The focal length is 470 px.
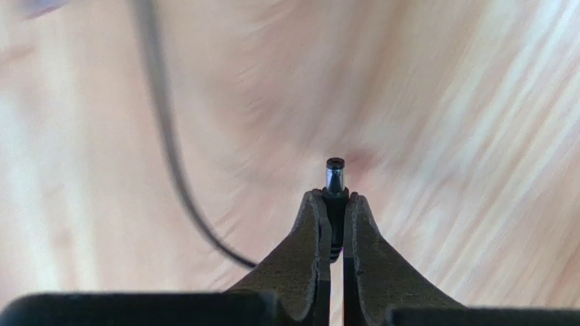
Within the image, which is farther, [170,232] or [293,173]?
[170,232]

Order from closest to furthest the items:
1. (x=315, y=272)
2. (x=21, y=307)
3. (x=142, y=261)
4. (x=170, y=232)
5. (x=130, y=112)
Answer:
(x=21, y=307) < (x=315, y=272) < (x=130, y=112) < (x=170, y=232) < (x=142, y=261)

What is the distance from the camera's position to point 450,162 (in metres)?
0.163

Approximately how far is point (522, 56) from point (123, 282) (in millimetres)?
242

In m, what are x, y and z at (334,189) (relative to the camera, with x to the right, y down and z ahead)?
(0.014, 0.008, 0.140)

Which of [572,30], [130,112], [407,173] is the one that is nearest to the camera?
[572,30]

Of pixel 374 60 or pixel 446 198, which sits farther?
pixel 446 198

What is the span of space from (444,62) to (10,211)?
244 millimetres

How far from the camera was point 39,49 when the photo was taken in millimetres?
194

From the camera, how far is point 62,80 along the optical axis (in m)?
0.200

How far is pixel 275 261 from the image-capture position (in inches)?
3.60

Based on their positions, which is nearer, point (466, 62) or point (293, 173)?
point (466, 62)

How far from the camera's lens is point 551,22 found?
0.408ft

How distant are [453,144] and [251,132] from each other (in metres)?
0.075

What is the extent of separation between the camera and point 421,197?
17.6cm

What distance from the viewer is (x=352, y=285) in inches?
3.17

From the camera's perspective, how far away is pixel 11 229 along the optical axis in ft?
0.927

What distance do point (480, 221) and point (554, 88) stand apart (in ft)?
0.198

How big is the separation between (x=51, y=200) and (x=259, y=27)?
0.160m

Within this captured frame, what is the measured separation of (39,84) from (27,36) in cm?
2.1

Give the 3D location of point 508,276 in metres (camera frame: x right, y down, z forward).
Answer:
(0.090, 0.047, 0.186)

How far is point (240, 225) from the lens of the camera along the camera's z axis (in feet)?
0.719

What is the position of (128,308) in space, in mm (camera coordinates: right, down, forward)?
(-11, 10, 34)
